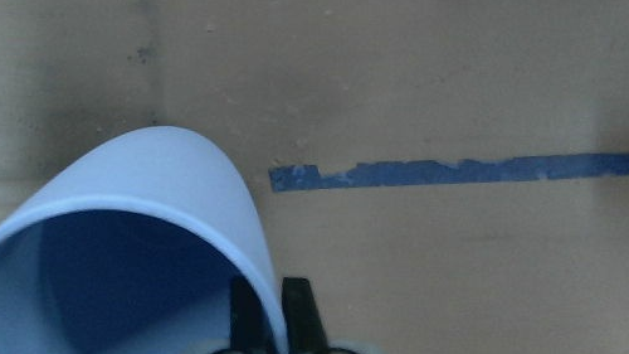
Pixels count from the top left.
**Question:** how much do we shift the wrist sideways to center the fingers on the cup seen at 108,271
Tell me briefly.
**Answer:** Approximately 2.2 inches left.

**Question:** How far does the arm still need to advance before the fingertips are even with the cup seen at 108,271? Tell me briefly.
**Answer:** Looks like 1.7 inches.

